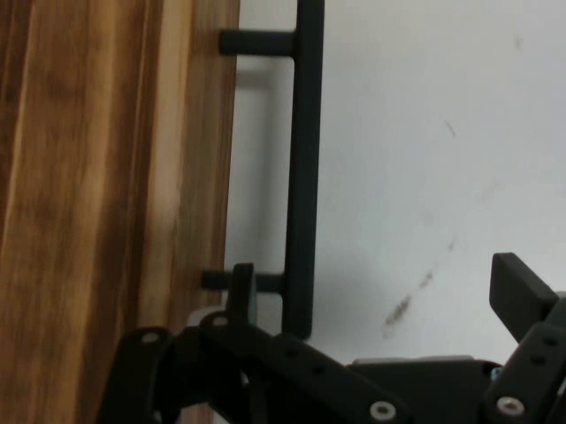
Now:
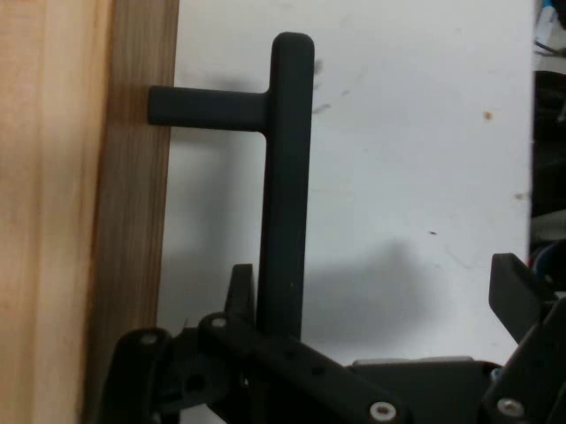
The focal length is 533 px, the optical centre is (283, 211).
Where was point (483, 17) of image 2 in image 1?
out of view
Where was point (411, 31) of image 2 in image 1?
out of view
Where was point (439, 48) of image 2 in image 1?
out of view
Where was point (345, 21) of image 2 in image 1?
out of view
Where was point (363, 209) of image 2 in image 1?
out of view
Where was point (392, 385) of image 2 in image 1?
on the gripper
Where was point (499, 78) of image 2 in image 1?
out of view
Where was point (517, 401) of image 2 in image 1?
on the gripper
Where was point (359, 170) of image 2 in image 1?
out of view
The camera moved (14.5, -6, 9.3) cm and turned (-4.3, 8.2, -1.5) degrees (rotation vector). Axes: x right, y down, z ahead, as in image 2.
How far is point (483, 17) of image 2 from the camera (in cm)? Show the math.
Match in image 1: out of view, so can't triangulate
Depth by eye ≈ 26.0 cm
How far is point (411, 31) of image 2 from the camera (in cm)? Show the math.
Match in image 1: out of view, so can't triangulate
Depth by eye ≈ 25.7 cm
